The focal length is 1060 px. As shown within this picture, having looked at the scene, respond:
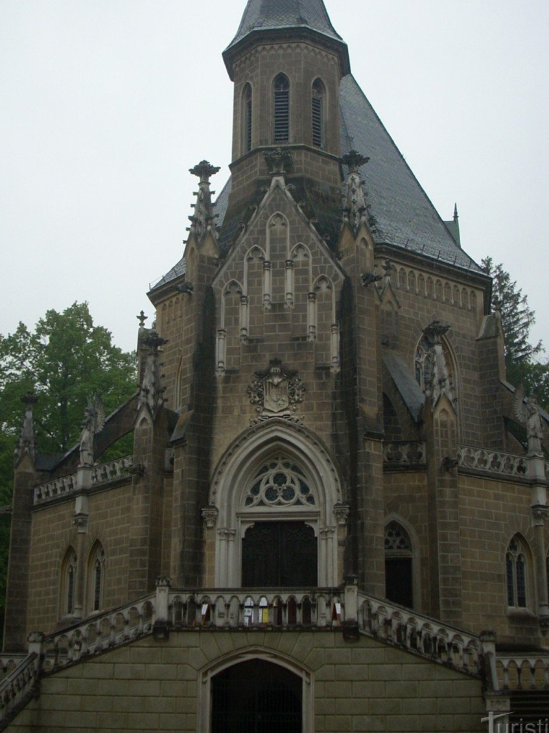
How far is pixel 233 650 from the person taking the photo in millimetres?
22049

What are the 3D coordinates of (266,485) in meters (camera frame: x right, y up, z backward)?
(-0.21, -2.98, -26.85)

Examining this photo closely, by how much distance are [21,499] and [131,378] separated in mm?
11649

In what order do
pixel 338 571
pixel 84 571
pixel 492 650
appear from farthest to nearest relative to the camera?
pixel 84 571 > pixel 338 571 > pixel 492 650

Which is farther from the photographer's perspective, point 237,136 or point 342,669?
point 237,136

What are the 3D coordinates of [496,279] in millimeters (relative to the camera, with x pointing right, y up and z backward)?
(12449, 4896, -59454)

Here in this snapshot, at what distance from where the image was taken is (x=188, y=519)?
26087 millimetres

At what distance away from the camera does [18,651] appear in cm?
3269

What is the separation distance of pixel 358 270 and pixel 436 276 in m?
8.66

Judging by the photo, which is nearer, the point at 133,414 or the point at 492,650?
the point at 492,650

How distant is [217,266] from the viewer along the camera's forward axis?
2863 cm

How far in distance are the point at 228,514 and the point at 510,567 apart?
817 cm

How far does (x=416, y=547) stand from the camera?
27.8 meters

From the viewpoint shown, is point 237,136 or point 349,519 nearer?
point 349,519

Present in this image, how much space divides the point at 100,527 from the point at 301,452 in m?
7.78

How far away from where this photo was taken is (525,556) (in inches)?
1153

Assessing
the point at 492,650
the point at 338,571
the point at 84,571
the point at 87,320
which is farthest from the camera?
the point at 87,320

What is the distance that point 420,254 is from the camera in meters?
35.0

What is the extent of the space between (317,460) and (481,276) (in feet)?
43.1

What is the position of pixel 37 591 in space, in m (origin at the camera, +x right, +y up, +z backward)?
(-7.37, -6.97, -33.43)

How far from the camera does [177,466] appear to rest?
26.7 m

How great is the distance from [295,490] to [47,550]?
10455 mm

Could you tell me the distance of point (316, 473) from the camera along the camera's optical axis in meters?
26.2
